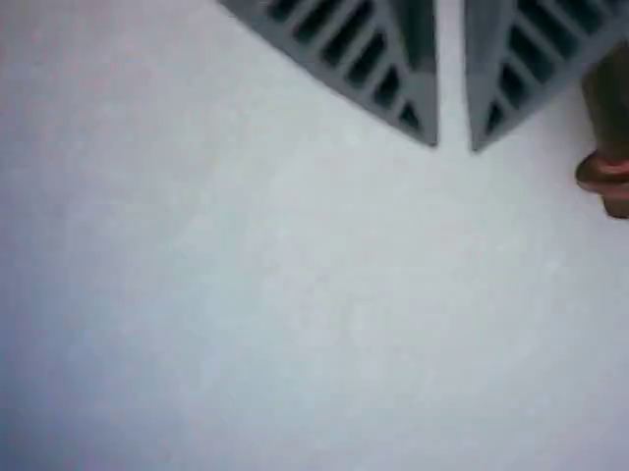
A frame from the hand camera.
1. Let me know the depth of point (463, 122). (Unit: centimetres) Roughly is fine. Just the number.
22
